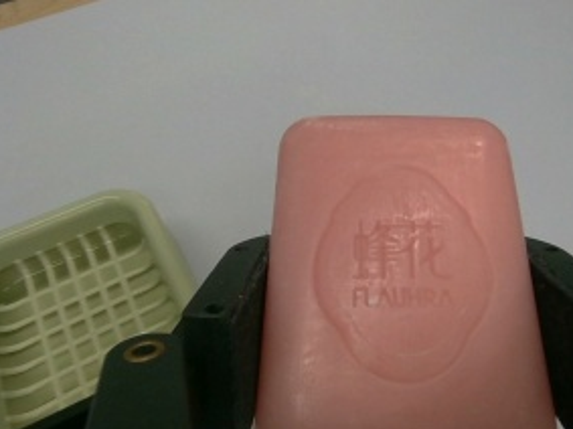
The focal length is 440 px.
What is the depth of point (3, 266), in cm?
18.4
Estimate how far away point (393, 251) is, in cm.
7.7
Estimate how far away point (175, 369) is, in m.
0.061
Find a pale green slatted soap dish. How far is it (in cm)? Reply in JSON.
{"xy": [45, 304], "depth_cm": 18.6}
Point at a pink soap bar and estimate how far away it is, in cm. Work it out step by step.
Pixel: (405, 304)
Opposite edges: (268, 301), (533, 301)
Size in the image = 533 - 268 = 265 px
True size ≈ 4.7 cm
Distance from the camera = focal length × true size / size in the image = 440 × 4.7 / 265 = 7.8 cm
